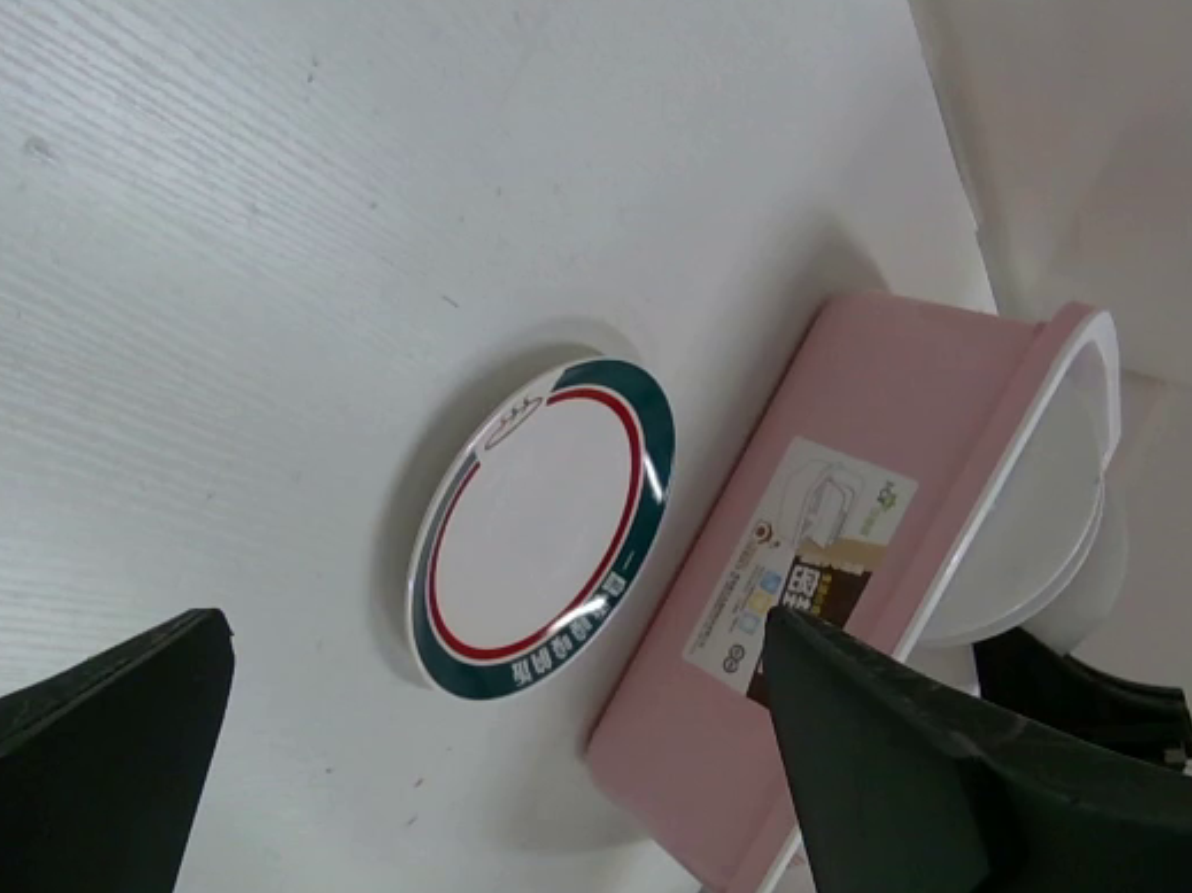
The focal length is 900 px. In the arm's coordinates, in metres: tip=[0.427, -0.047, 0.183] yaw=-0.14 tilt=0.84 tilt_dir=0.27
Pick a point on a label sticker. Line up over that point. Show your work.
Label sticker: pixel (827, 517)
Going straight down, the gripper lands at: (77, 358)
Error right in the image ≈ 0.347 m
Error up in the image ≈ -0.183 m
Image right, in the arm's axes = (cos(yaw), sin(yaw)) = (cos(-0.14), sin(-0.14)) = (0.990, -0.140)
Image up, in the arm's axes = (-sin(yaw), cos(yaw)) = (0.140, 0.990)
Move = error right × image right + error up × image up = 0.347 × (0.990, -0.140) + (-0.183) × (0.140, 0.990) = (0.318, -0.230) m
New position = tip + move = (0.427, -0.047) + (0.318, -0.230) = (0.745, -0.277) m
Length of the move = √(0.318² + (-0.230)²) = 0.392 m
Lined up before moving (within 0.02 m)? 0.392 ≥ 0.02, so no
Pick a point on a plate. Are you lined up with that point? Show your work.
Plate: pixel (543, 522)
Going straight down, the gripper lands at: (77, 358)
Error right in the image ≈ 0.187 m
Error up in the image ≈ -0.142 m
Image right, in the arm's axes = (cos(yaw), sin(yaw)) = (cos(-0.14), sin(-0.14)) = (0.990, -0.140)
Image up, in the arm's axes = (-sin(yaw), cos(yaw)) = (0.140, 0.990)
Move = error right × image right + error up × image up = 0.187 × (0.990, -0.140) + (-0.142) × (0.140, 0.990) = (0.165, -0.167) m
New position = tip + move = (0.427, -0.047) + (0.165, -0.167) = (0.592, -0.214) m
Length of the move = √(0.165² + (-0.167)²) = 0.235 m
Lined up (within 0.02 m)? 0.235 ≥ 0.02, so no
